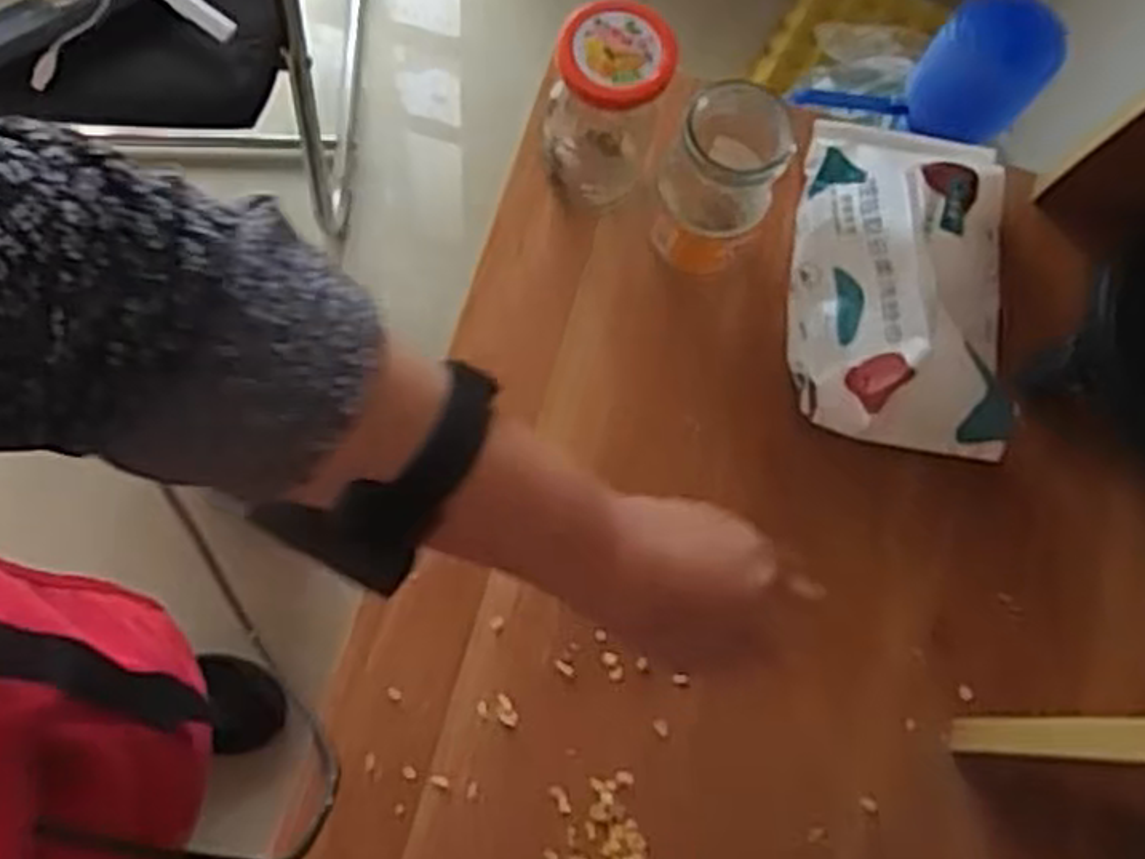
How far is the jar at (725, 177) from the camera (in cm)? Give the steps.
Endpoints: (764, 87), (675, 268)
Real size ≈ 10.5 cm
Size in pixels = √((764 − 675)² + (268 − 87)²) = 202 px
Focal length ≈ 1150 px
Depth = focal length × real size / size in pixels = 1150 × 10.5 / 202 = 59.8 cm
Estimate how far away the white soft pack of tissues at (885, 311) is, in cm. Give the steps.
Endpoints: (896, 130), (896, 451)
Real size ≈ 17.3 cm
Size in pixels = 451 − 130 = 321 px
Depth = focal length × real size / size in pixels = 1150 × 17.3 / 321 = 62.0 cm
